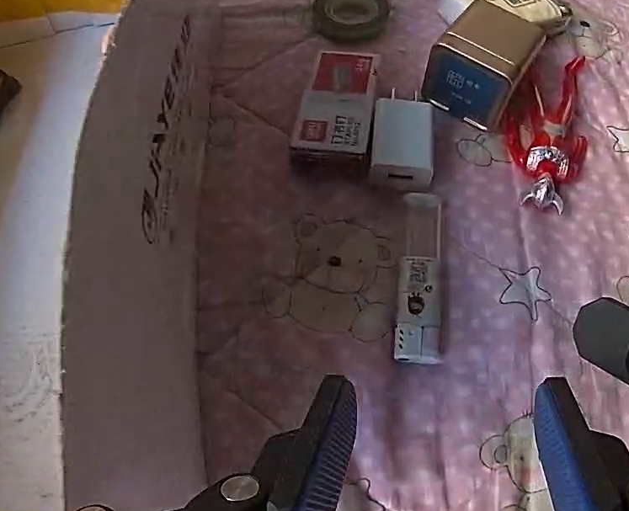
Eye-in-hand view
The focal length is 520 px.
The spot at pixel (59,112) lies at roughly 28 cm from the camera.
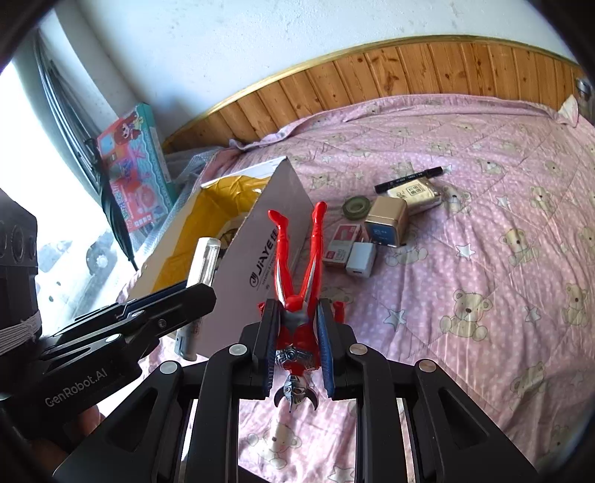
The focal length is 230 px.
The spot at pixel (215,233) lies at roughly 49 cm from the camera.
